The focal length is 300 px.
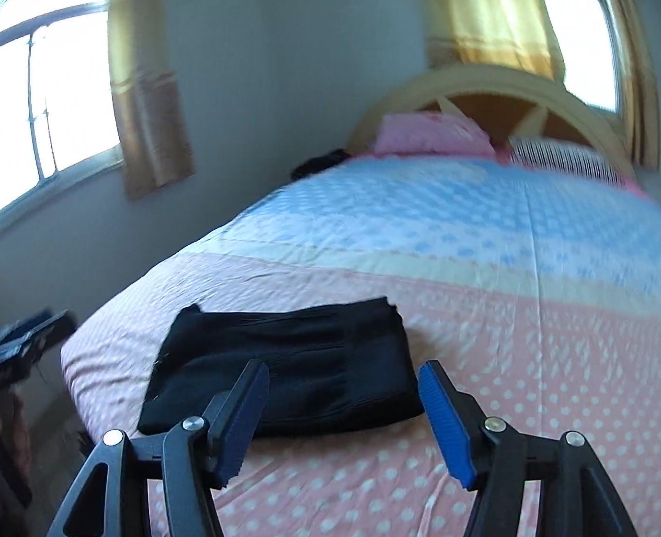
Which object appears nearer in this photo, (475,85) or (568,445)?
(568,445)

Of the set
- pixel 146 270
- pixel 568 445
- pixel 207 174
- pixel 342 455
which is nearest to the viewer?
pixel 568 445

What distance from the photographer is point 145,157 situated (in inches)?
43.15

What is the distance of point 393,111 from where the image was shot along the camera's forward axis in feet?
5.472

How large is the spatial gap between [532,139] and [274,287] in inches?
63.41

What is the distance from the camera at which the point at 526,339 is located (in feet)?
0.891

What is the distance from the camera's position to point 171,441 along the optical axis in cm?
6.1

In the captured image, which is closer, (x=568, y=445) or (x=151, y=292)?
(x=568, y=445)

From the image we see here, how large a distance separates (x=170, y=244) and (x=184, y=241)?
92mm

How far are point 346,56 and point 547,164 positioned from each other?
56.47 inches

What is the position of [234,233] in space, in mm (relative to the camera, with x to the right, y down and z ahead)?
(-236, -88, 698)

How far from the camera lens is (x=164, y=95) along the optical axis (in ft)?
3.698

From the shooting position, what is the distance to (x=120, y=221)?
1119mm

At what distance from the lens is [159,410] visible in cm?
23.2

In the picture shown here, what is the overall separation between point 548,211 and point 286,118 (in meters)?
1.947

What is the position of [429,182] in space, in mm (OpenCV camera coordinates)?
(312, -277, 868)

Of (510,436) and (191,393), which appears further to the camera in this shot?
(191,393)

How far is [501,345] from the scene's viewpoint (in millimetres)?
276

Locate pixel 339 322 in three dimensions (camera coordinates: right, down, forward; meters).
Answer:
(0.009, 0.055, 0.295)

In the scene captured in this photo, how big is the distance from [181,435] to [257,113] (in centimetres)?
207.3

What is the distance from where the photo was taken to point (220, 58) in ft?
4.534

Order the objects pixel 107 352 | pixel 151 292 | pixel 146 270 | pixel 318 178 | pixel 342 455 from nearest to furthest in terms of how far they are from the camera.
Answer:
pixel 342 455 < pixel 107 352 < pixel 151 292 < pixel 318 178 < pixel 146 270

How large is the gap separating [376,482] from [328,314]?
17.6cm
